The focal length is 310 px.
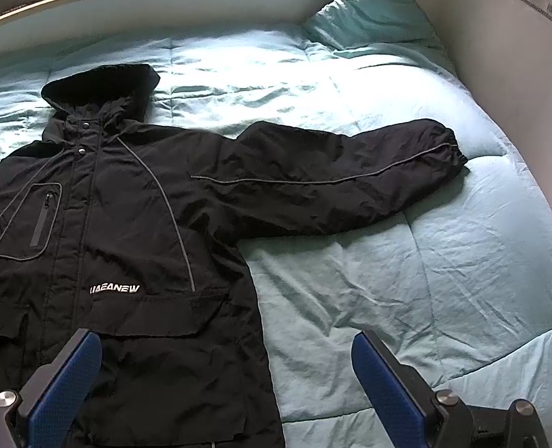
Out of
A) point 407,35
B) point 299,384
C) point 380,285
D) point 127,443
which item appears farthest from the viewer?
point 407,35

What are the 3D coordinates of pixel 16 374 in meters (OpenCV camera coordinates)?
(-0.313, 0.183, 0.255)

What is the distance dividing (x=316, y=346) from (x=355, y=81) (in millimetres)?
562

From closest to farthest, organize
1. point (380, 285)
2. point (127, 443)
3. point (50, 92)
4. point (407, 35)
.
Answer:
point (127, 443)
point (380, 285)
point (50, 92)
point (407, 35)

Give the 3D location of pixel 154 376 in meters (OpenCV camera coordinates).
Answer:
(-0.133, 0.173, 0.305)

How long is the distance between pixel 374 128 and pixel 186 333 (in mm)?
485

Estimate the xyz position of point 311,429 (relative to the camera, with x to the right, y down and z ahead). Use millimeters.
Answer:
(50, 238, 310)

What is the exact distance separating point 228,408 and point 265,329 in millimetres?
111

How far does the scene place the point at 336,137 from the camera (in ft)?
1.847

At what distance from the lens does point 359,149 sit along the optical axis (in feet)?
1.789

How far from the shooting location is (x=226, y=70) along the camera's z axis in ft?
2.352

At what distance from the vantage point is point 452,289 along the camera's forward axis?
0.410 m

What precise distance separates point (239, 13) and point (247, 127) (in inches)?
18.94

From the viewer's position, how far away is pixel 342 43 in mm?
761

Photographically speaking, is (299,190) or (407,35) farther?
(407,35)

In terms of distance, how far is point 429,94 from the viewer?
56.6 cm

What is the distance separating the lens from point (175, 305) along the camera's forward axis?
0.365 metres

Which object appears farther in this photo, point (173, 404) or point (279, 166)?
point (279, 166)

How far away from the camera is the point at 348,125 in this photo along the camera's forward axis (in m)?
0.589

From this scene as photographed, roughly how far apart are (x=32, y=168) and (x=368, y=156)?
2.048ft

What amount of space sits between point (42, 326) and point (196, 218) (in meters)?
0.268

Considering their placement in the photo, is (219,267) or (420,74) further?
(420,74)

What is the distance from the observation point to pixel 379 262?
1.464 feet
